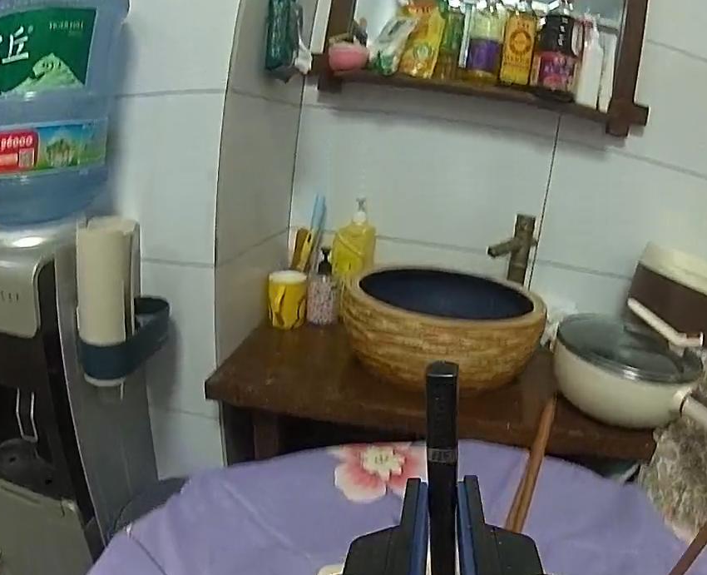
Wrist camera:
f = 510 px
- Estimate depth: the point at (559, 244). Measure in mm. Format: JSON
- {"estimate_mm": 1127}
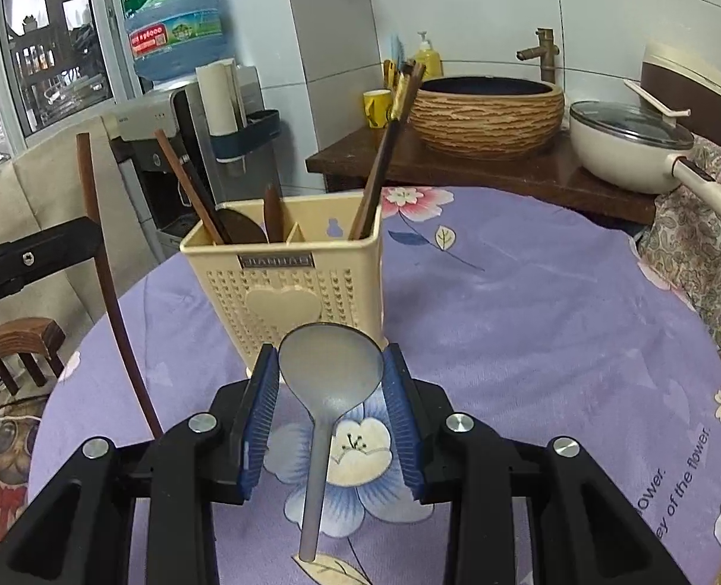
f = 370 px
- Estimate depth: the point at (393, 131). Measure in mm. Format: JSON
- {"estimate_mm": 228}
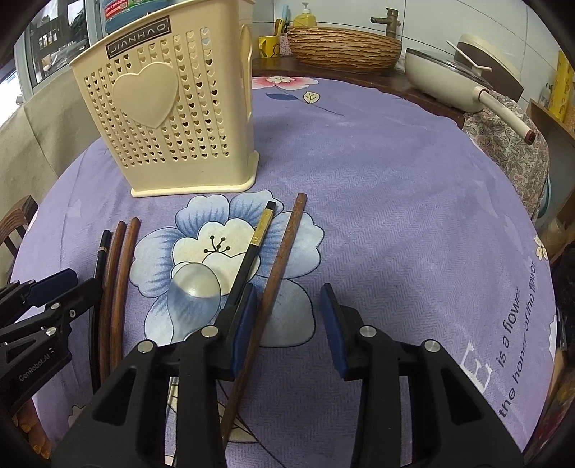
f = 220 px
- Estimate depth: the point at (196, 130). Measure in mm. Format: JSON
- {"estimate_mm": 136}
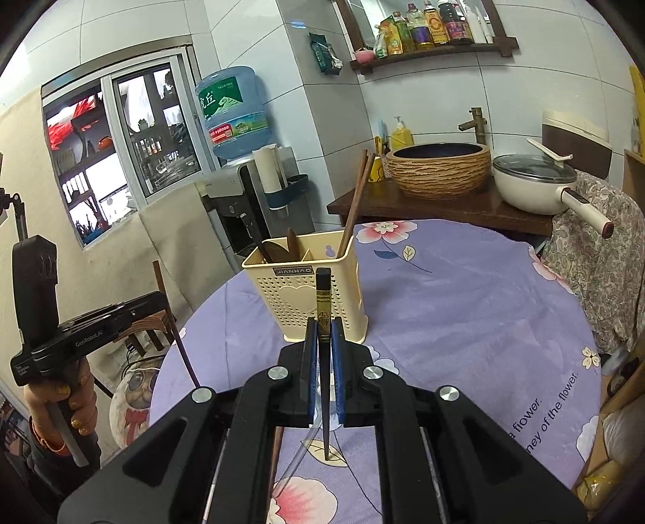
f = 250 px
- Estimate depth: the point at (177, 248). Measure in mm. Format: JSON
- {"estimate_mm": 986}
